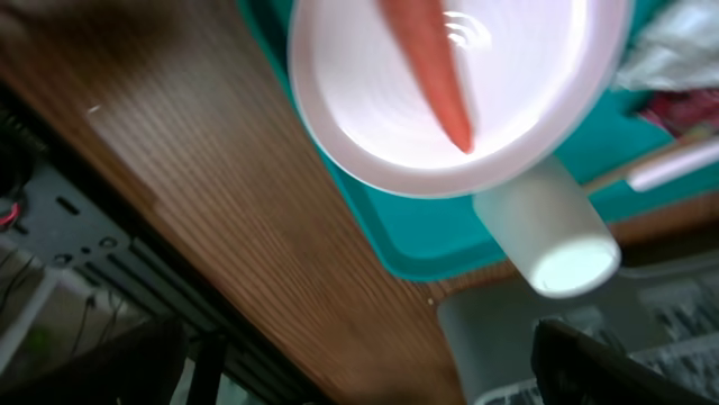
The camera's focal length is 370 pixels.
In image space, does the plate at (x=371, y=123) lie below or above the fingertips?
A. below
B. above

B. above

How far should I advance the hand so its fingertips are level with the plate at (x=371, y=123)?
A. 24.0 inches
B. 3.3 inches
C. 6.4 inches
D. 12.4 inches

C. 6.4 inches

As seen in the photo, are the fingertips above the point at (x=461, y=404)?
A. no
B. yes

B. yes

